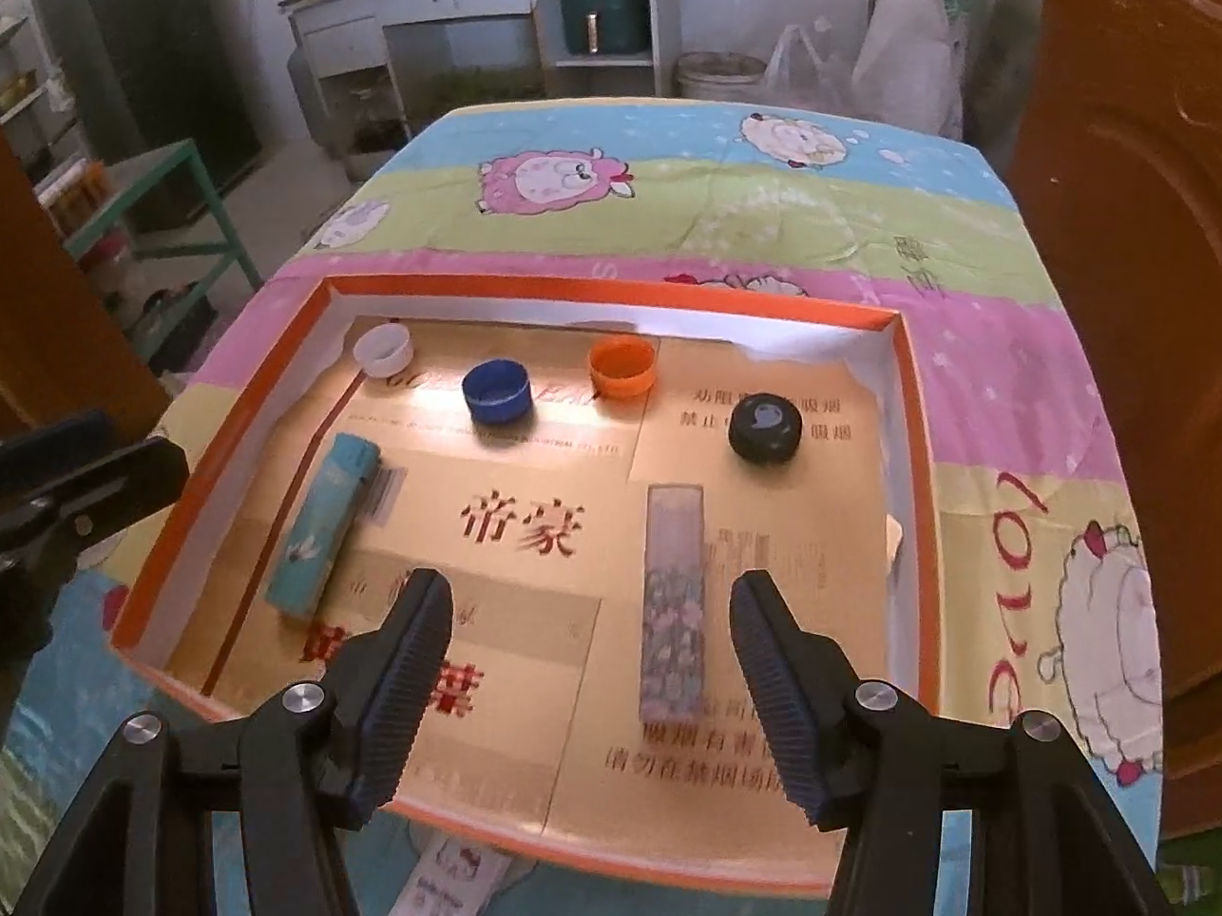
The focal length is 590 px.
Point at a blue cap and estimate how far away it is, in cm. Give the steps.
Position in the image: (498, 389)
Edges: (465, 399), (530, 383)
Size in pixels = sqrt((530 - 465)^2 + (399 - 383)^2) = 67 px
Real size ≈ 3.0 cm
Distance = focal length * real size / size in pixels = 590 * 3.0 / 67 = 26.4 cm
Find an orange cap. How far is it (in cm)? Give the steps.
Position in the image: (624, 358)
Edges: (589, 369), (655, 365)
Size in pixels = sqrt((655 - 589)^2 + (369 - 365)^2) = 66 px
Real size ≈ 3.0 cm
Distance = focal length * real size / size in pixels = 590 * 3.0 / 66 = 26.8 cm
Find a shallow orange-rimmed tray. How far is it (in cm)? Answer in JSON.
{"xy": [535, 753], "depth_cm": 17.1}
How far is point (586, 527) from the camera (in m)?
0.218
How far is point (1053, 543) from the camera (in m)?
0.192
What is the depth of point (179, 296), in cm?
136.3
